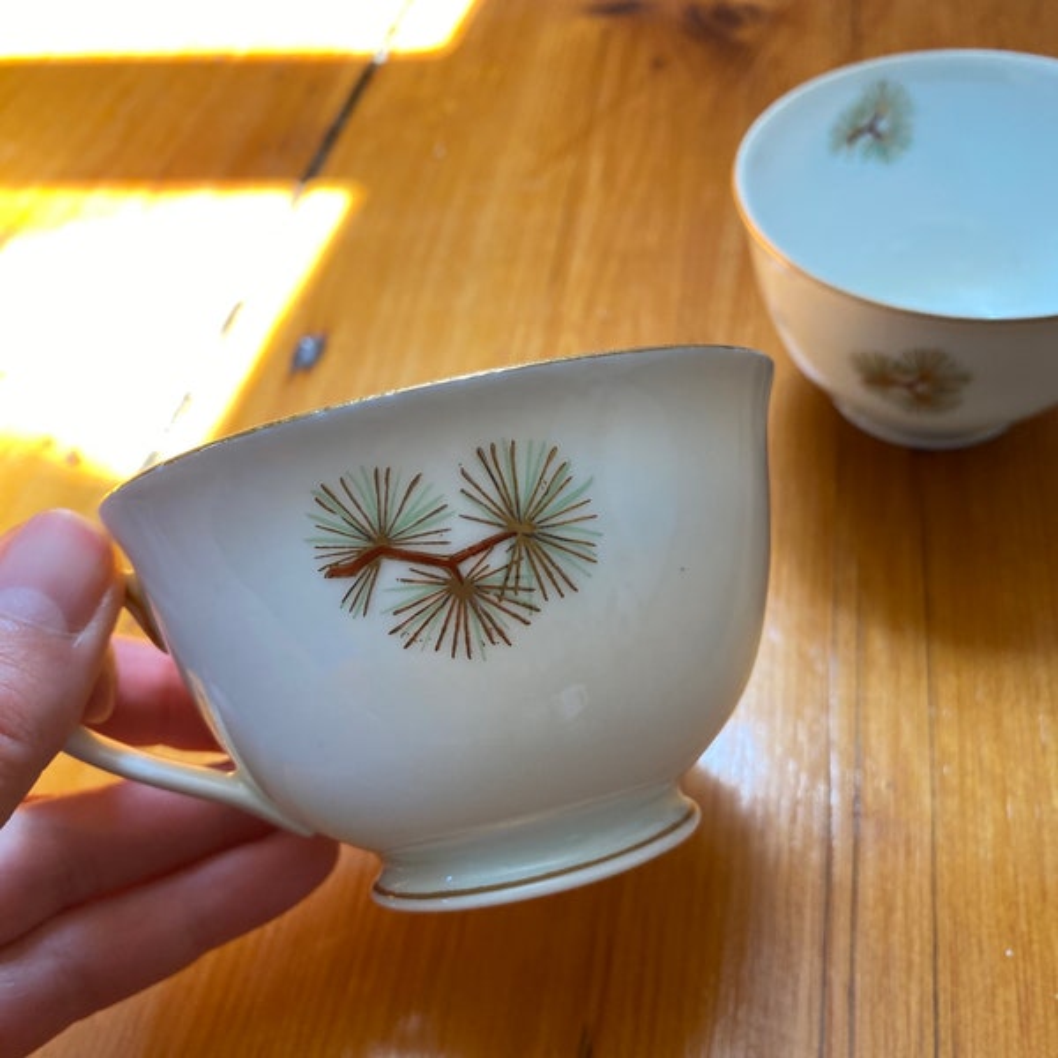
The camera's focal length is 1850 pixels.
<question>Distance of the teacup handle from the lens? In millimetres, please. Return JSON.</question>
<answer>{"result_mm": 279}</answer>
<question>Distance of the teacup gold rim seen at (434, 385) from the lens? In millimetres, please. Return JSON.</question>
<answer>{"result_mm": 233}</answer>
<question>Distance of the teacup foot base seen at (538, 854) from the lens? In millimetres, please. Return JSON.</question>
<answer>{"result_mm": 273}</answer>
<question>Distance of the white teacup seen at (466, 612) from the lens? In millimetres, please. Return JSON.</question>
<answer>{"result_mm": 248}</answer>
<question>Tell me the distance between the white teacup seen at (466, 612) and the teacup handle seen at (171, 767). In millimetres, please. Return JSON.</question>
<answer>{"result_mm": 60}</answer>
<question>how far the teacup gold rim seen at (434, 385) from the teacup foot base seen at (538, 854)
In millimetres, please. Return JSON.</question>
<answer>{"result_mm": 78}</answer>
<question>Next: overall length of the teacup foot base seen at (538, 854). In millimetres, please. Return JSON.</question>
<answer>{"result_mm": 49}</answer>
